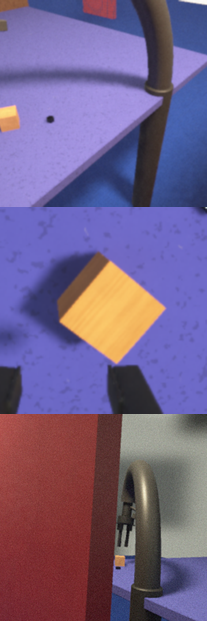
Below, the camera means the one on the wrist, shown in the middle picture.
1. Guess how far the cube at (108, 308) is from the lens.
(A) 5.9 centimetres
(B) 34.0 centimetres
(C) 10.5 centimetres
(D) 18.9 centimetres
(D) 18.9 centimetres
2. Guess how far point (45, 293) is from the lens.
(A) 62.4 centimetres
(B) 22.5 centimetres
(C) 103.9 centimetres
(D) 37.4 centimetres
(B) 22.5 centimetres
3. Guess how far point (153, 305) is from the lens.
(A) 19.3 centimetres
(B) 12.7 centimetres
(A) 19.3 centimetres
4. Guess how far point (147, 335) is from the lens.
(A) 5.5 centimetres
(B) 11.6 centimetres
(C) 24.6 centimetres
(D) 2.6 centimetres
(C) 24.6 centimetres
